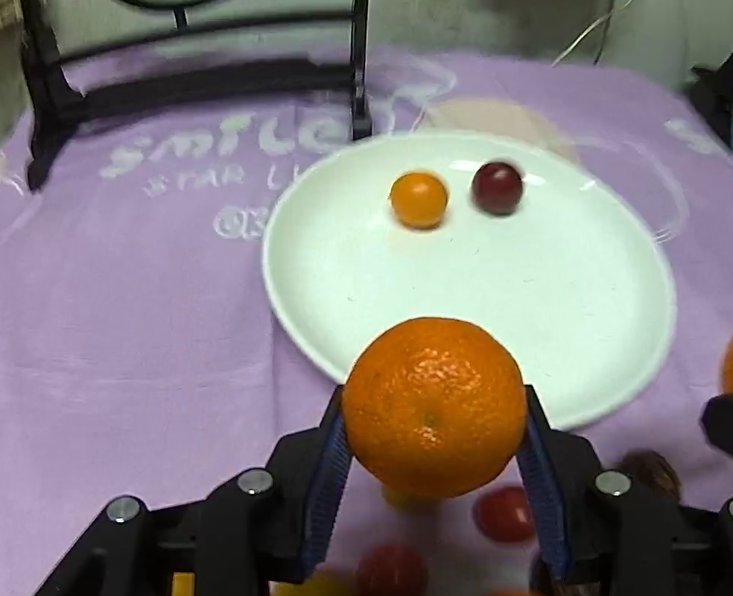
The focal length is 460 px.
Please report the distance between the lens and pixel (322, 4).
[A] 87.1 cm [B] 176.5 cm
[A] 87.1 cm
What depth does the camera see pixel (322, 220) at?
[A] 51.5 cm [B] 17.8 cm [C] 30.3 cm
[C] 30.3 cm
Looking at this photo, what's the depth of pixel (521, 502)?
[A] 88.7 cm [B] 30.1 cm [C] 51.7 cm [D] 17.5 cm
[D] 17.5 cm
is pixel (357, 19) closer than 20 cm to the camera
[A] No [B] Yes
[A] No
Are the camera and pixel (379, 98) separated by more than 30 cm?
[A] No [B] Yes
[B] Yes
